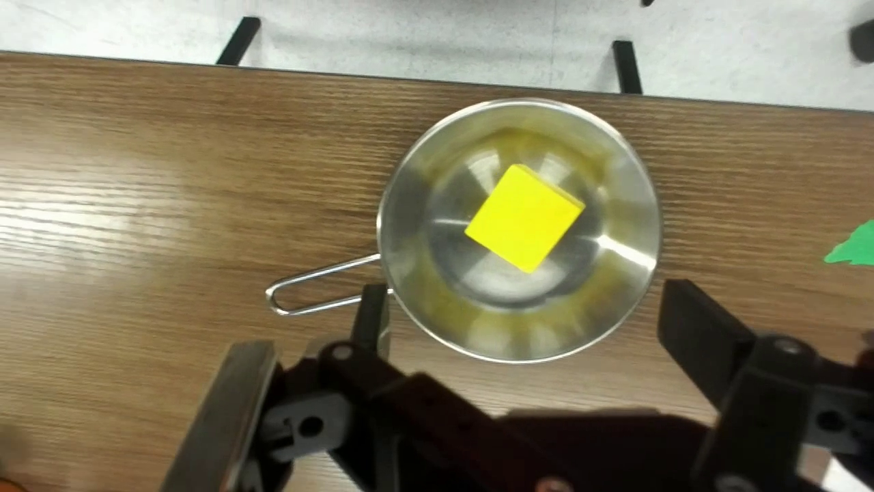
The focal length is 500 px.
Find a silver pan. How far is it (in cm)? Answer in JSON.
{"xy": [438, 300], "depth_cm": 27.6}
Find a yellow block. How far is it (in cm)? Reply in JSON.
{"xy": [524, 219], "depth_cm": 23.9}
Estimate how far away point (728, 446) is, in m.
0.08
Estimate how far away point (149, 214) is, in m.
0.29
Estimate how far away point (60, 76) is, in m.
0.27
